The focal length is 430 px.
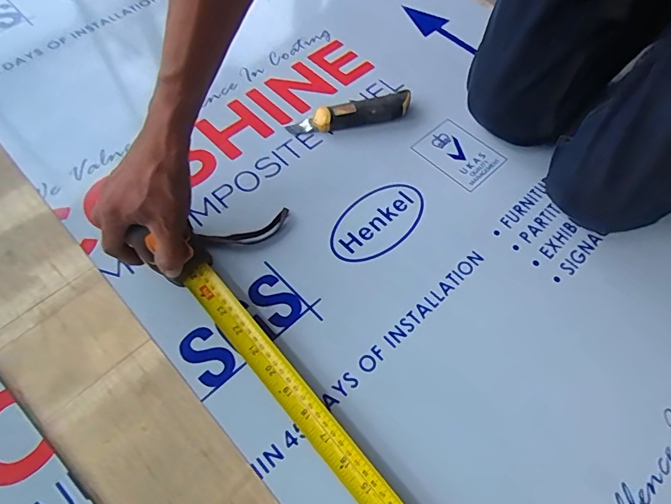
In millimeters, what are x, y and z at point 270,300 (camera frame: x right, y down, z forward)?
(-65, 48, 436)

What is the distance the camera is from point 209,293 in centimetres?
42.7

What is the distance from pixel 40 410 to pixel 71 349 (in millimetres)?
56

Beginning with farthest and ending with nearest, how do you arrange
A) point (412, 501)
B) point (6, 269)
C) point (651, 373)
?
1. point (6, 269)
2. point (651, 373)
3. point (412, 501)

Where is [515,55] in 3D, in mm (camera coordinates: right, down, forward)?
(176, -193, 426)

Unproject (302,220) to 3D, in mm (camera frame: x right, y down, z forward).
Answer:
(-36, -35, 479)

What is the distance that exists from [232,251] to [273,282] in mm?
56

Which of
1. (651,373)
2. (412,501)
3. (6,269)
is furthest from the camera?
(6,269)

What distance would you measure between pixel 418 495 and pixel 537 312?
211 mm

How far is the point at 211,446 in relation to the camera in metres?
0.372

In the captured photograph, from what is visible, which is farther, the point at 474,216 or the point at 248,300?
the point at 474,216

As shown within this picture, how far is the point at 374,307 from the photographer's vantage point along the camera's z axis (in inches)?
17.02

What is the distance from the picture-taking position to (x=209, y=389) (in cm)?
39.4

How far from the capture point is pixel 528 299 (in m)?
0.444

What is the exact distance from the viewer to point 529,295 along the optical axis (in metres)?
0.445

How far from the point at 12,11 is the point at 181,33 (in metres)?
0.523

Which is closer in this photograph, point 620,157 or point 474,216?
point 620,157

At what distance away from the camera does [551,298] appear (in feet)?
1.458

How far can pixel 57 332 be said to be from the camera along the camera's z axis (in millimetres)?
417

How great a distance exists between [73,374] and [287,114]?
1.217ft

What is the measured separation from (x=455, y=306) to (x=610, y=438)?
0.171 meters

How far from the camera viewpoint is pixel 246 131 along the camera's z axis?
540 mm

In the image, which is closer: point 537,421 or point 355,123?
point 537,421
